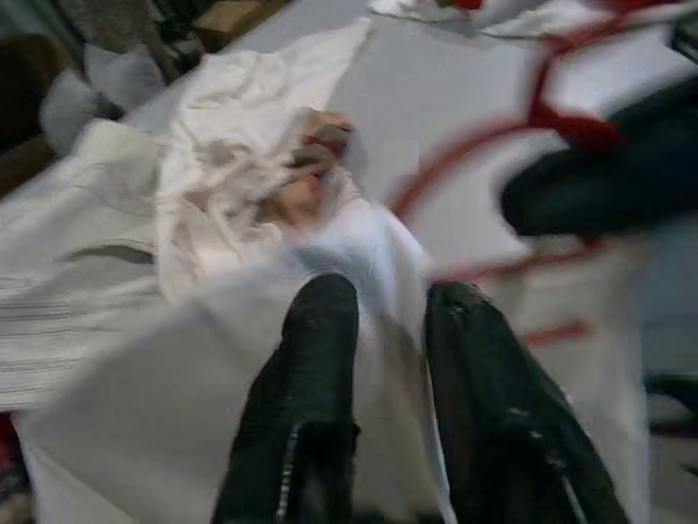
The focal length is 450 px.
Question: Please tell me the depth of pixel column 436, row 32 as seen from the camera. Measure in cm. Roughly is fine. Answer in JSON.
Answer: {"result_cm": 56}

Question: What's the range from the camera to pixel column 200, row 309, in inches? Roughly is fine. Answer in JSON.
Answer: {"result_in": 4}

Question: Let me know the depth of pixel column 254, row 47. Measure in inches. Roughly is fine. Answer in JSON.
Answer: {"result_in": 29}

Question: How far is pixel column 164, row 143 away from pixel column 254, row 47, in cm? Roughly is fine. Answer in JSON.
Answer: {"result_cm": 29}

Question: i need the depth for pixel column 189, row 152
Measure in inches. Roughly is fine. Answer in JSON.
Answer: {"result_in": 18}

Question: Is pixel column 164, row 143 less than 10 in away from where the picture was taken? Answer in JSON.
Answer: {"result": false}

